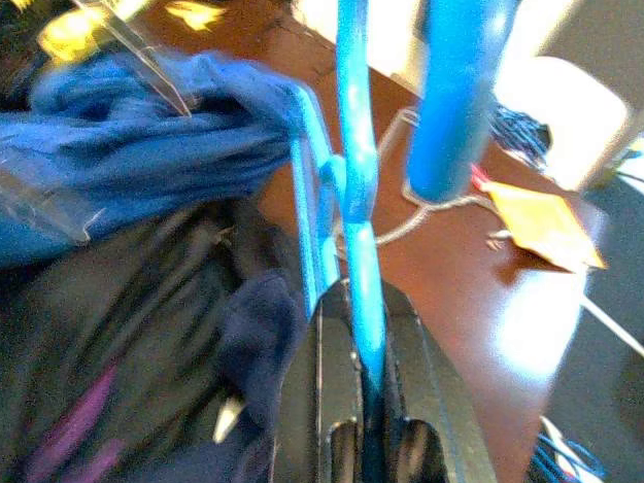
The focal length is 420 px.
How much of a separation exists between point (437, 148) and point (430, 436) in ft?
0.150

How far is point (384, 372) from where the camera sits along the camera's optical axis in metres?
0.075

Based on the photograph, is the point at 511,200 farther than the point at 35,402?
Yes

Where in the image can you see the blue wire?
[358, 251]

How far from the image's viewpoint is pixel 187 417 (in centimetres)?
24.6

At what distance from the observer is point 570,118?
2.840ft

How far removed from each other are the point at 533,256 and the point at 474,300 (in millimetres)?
123

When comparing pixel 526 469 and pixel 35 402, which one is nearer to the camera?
pixel 35 402

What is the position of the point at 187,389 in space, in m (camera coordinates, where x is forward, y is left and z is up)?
(0.249, 0.080, -0.087)

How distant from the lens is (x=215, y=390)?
10.33 inches

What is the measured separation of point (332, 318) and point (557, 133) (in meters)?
0.962

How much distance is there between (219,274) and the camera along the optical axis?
30.7 cm

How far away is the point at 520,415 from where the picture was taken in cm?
35.9

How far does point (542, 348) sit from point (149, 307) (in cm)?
36.3

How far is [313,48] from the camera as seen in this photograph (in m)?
0.722

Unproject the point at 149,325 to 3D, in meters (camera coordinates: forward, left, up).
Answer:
(0.254, 0.104, -0.051)

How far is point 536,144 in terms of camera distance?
32.88 inches

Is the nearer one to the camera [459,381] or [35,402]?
[459,381]
